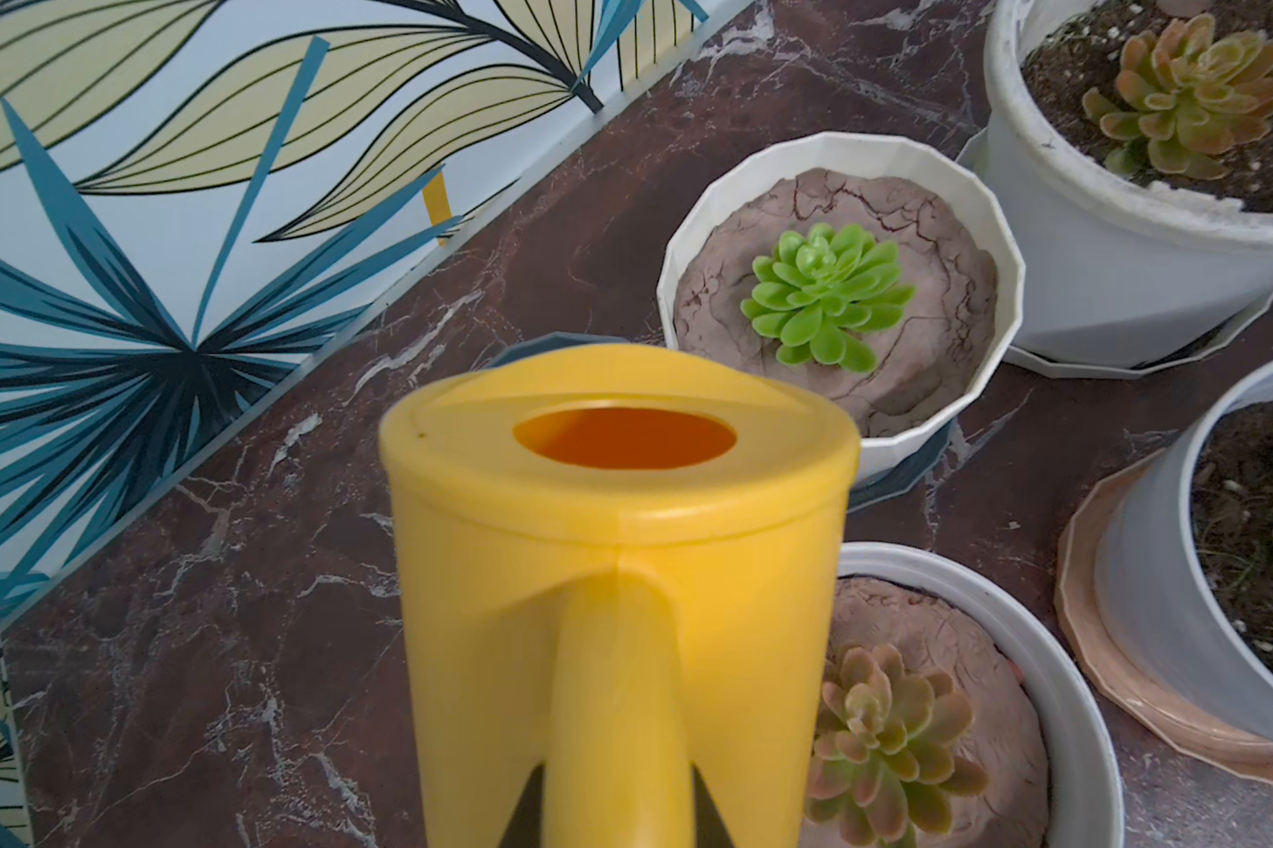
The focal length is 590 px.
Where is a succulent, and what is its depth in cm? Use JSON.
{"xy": [889, 770], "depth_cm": 19.2}
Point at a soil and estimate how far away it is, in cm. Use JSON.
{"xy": [1262, 465], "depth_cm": 21.7}
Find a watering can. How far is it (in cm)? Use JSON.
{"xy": [621, 486], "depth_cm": 8.3}
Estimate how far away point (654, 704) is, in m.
0.065
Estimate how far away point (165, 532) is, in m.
0.449
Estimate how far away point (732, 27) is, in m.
0.452
